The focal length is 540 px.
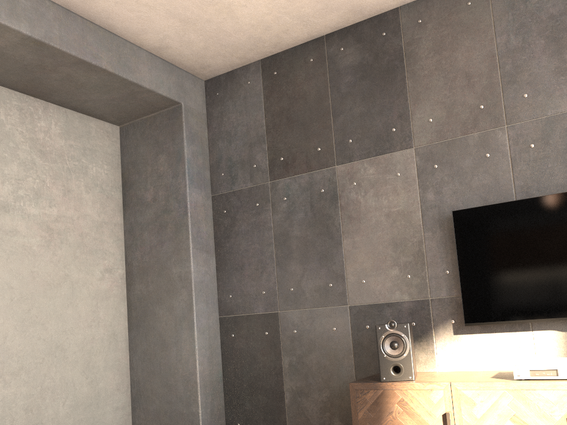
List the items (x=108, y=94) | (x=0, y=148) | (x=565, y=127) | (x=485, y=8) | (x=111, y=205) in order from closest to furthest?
(x=565, y=127), (x=485, y=8), (x=0, y=148), (x=108, y=94), (x=111, y=205)

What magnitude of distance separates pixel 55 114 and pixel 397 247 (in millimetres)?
2803

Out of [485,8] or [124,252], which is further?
[124,252]

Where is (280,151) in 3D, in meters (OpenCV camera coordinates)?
(-0.02, -0.47, 4.25)

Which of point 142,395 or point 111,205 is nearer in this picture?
point 142,395

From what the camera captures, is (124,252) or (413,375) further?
(124,252)

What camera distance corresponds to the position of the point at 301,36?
4187mm

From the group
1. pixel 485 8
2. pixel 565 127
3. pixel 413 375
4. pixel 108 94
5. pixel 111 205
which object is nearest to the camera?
pixel 413 375

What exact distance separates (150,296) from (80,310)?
0.55 meters

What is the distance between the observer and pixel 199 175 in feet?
14.7

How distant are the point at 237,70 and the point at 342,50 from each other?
0.96 m

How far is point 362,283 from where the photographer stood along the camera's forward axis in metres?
3.74

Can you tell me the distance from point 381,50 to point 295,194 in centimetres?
118

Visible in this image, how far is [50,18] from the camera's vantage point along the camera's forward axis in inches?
137

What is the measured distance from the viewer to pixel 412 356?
306cm

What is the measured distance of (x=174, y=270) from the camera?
4.28 m

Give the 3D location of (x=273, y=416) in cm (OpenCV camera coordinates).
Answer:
(-7, 155, 397)

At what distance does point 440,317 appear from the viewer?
3427 millimetres

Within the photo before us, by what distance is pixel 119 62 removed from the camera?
12.9ft

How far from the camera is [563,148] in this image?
10.5ft

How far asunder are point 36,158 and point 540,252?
3510 millimetres

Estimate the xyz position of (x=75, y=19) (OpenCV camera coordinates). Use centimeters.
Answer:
(-136, -126, 366)

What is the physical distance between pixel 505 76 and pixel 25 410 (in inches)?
151
